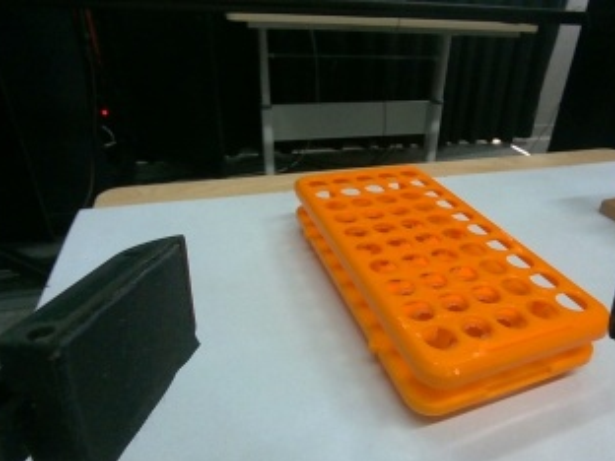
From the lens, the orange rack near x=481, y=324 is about 0.232 metres away.
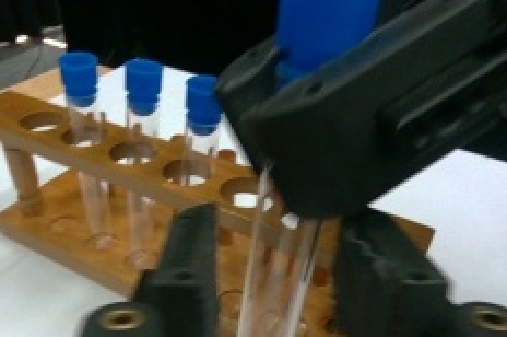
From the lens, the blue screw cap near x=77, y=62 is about 0.203 metres away.
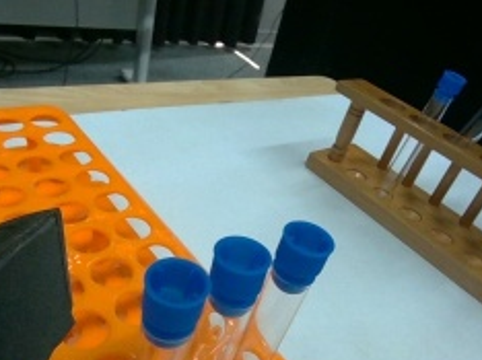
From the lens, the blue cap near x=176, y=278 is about 0.113 metres away.
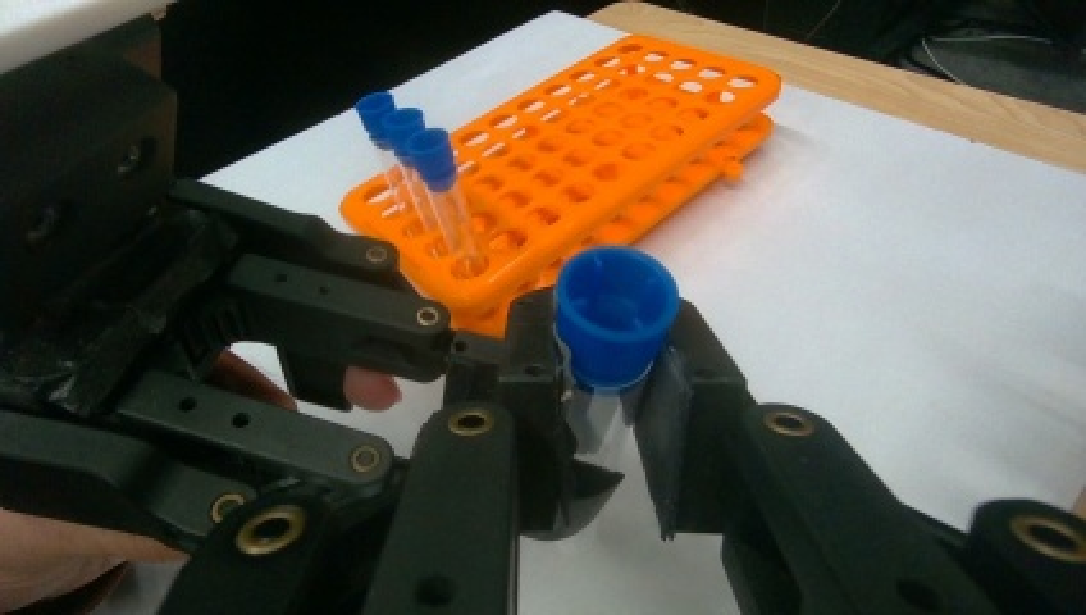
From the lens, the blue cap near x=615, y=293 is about 0.092 metres away.
